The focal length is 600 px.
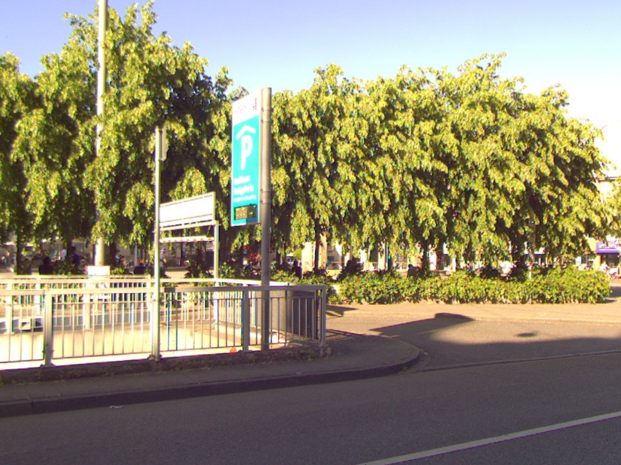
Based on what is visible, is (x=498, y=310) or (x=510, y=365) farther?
(x=498, y=310)

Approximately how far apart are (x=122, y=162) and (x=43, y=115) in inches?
94.3

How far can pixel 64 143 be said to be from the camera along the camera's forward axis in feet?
54.7

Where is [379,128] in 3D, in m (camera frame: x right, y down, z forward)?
(2.24, -3.25, 20.00)

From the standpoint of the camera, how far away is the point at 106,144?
16.7 metres

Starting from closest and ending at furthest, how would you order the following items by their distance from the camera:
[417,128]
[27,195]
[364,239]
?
[27,195] → [417,128] → [364,239]

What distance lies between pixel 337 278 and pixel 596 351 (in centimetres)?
963

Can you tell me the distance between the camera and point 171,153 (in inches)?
676

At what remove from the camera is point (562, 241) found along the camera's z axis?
22.1 m

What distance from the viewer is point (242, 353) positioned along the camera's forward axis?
8642 mm

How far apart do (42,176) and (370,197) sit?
9.52m

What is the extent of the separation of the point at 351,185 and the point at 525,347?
29.6ft

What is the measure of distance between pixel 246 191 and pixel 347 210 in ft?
32.2

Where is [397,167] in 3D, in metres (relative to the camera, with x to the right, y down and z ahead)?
(2.79, -2.00, 19.68)

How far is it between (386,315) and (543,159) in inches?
342

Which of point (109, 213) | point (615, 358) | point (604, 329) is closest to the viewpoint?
point (615, 358)

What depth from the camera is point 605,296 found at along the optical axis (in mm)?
22626

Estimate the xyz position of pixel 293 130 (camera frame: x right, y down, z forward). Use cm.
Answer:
(-54, -304, 1887)

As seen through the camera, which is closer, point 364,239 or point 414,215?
point 414,215

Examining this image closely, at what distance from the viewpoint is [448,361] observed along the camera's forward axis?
9626 millimetres

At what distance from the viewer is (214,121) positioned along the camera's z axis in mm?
17962

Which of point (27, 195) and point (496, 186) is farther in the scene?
point (496, 186)

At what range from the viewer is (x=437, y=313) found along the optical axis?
16.6 metres
